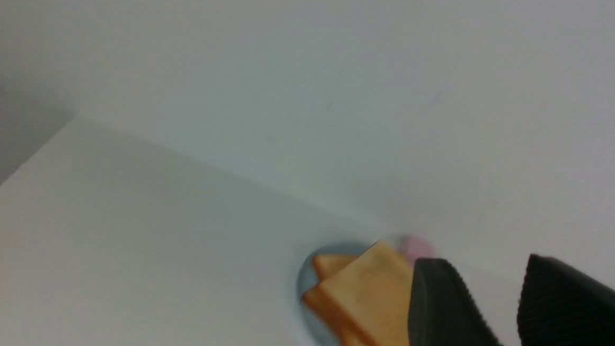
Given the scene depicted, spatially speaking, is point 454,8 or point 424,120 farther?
point 424,120

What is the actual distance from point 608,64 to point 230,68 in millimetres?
380

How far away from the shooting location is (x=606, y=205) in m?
0.564

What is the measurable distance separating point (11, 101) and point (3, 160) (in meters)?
0.084

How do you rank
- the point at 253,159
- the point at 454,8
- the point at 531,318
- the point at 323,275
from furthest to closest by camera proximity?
the point at 253,159 > the point at 323,275 > the point at 454,8 > the point at 531,318

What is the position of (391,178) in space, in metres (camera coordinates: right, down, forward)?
(0.103, 0.007, 0.587)

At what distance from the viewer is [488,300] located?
2.091ft

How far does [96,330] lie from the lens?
16.80 inches

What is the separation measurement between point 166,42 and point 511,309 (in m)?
0.547

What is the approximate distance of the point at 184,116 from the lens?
0.577 meters

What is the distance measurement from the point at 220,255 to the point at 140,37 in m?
0.254

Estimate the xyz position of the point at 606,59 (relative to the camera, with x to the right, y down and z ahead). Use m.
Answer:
(0.287, -0.109, 0.464)

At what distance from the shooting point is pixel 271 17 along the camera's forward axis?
485 millimetres

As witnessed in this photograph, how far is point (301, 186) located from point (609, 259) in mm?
402

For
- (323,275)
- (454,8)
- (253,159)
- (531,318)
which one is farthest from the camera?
(253,159)

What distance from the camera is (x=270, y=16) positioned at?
1.590ft

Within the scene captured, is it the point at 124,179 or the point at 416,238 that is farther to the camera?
the point at 416,238

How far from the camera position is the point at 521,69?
1.580 feet

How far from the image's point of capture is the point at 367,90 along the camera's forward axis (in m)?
0.519

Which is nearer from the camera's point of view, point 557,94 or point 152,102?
point 557,94

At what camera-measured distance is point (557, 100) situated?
496mm

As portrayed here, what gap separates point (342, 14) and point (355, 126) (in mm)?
129

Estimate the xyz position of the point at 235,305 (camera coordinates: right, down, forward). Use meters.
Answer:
(-0.074, 0.138, 0.496)
